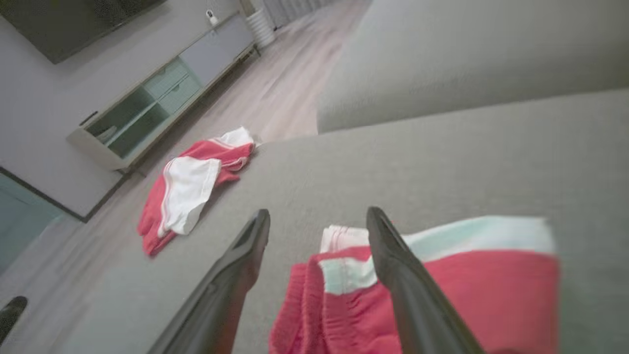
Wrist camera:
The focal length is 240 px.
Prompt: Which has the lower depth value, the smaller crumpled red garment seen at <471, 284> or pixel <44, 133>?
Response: smaller crumpled red garment seen at <471, 284>

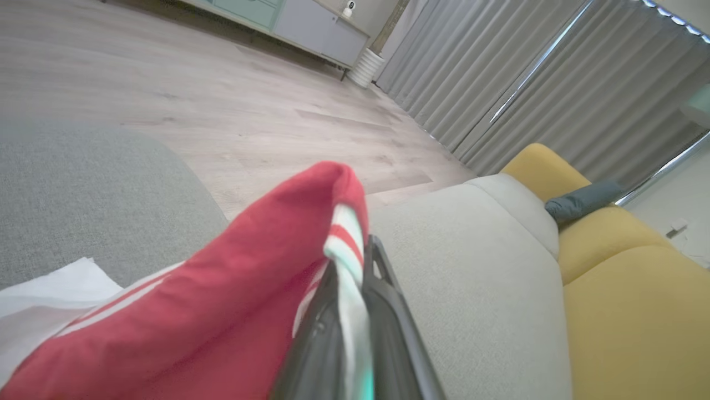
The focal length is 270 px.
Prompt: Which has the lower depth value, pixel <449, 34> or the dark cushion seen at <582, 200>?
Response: dark cushion seen at <582, 200>

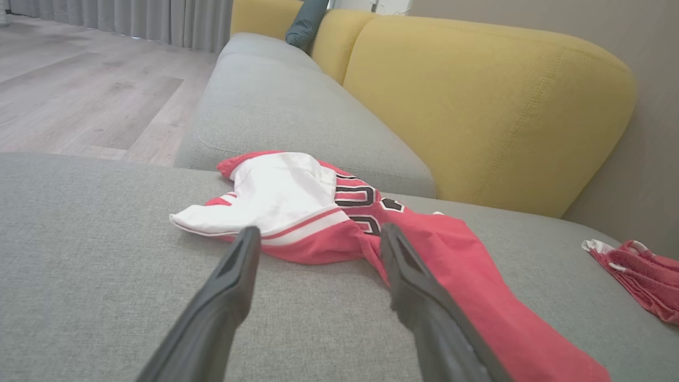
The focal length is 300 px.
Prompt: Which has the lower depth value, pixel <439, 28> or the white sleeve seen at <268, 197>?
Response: white sleeve seen at <268, 197>

